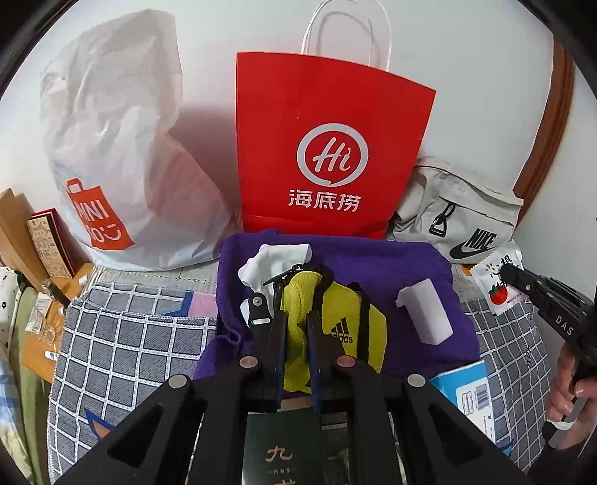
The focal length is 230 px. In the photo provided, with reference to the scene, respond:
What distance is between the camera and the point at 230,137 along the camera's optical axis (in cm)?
32.1

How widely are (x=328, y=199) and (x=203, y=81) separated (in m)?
0.26

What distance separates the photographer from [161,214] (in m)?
0.20

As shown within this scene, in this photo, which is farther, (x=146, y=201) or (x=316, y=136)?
(x=316, y=136)

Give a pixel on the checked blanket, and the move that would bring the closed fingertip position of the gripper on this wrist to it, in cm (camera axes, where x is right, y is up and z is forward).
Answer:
(131,335), offset (-21.0, -6.4, 9.7)

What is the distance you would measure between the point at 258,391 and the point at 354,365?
1.34 inches

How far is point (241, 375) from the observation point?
6.7 cm

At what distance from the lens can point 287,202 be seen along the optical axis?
30.0 cm

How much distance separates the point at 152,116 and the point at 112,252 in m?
0.18

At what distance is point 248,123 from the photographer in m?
0.22

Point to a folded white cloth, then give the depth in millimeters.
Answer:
(424, 315), 246 millimeters

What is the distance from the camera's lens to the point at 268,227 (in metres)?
0.34

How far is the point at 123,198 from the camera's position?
0.17m

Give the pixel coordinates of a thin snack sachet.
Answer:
[496,283]

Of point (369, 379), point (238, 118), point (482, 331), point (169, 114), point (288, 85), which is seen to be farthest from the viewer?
point (482, 331)

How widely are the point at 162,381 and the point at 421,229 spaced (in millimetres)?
435

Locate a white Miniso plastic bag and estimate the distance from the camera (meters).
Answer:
(112, 149), 0.136 meters

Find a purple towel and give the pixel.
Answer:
(373,268)

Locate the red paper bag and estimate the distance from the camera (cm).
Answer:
(328, 149), 24.1 cm

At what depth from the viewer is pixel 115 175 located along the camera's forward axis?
151 mm

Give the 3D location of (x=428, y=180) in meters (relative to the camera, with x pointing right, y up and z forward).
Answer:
(0.205, 0.122, 0.296)

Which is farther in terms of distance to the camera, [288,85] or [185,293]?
[185,293]

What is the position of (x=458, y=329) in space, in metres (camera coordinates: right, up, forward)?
(0.236, -0.101, 0.257)
